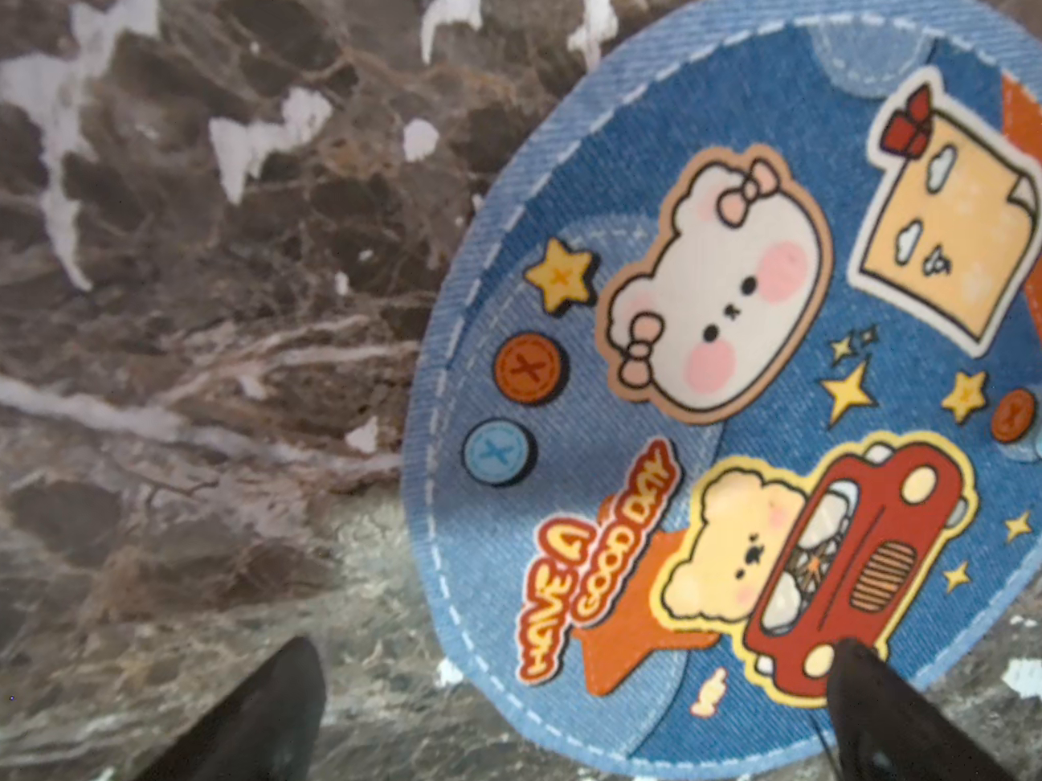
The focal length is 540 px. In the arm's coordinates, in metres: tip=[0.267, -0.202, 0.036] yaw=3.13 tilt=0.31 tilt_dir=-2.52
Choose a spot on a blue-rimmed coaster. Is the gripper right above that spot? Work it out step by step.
Blue-rimmed coaster: at (774, 345)
Spot straight below the gripper: (546, 569)
Gap right in the image ≈ 0.050 m
Gap up in the image ≈ 0.045 m
Image right, in the arm's axes = (cos(yaw), sin(yaw)) = (cos(3.13), sin(3.13)) = (-1.000, 0.012)
Image up, in the arm's axes = (-sin(yaw), cos(yaw)) = (-0.012, -1.000)
Move = gap right × image right + gap up × image up = 0.050 × (-1.000, 0.012) + 0.045 × (-0.012, -1.000) = (-0.051, -0.044) m
Goal = tip + move = (0.267, -0.202) + (-0.051, -0.044) = (0.216, -0.246) m
Distance to move = √((-0.051)² + (-0.044)²) = 0.067 m
Lined up (within 0.02 m)? 0.067 ≥ 0.02, so no
